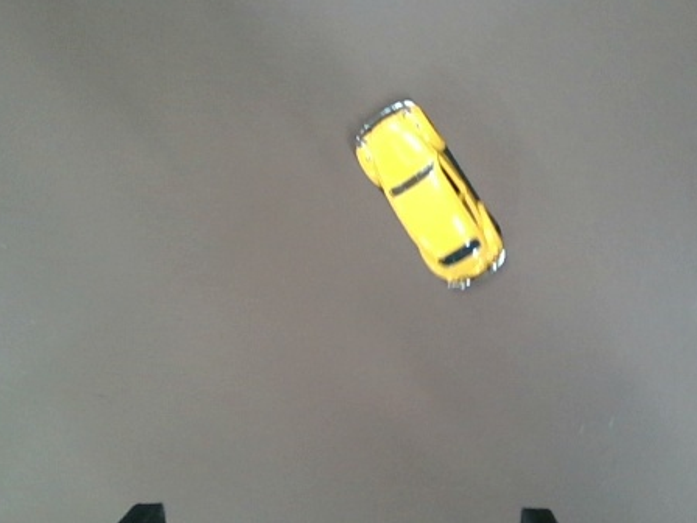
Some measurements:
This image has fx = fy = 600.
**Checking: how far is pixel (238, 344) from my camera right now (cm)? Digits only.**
41.9

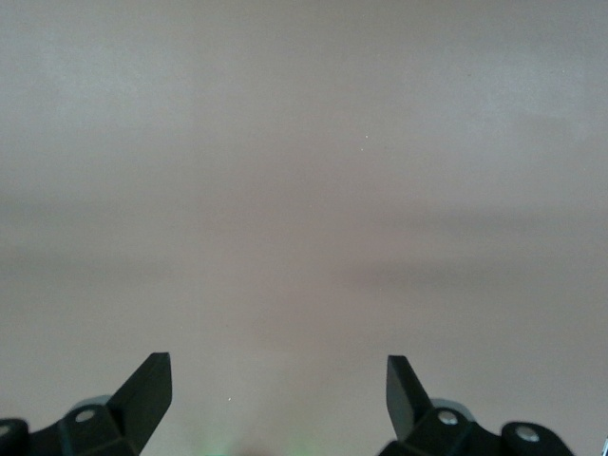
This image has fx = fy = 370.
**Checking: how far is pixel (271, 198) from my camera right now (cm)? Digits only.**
54.6

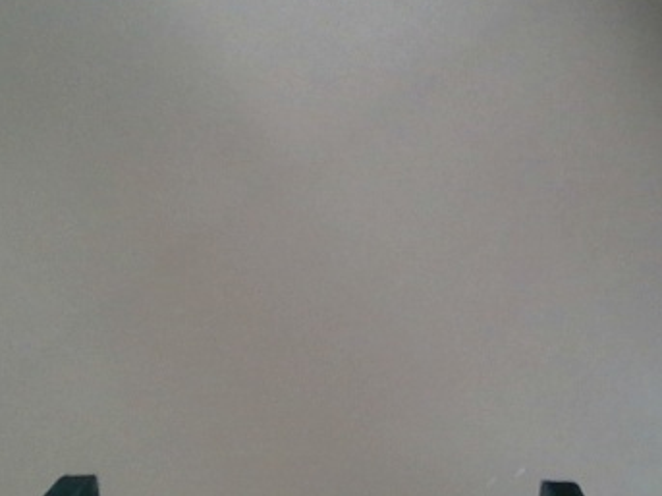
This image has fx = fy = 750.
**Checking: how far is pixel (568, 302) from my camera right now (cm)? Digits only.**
46.0

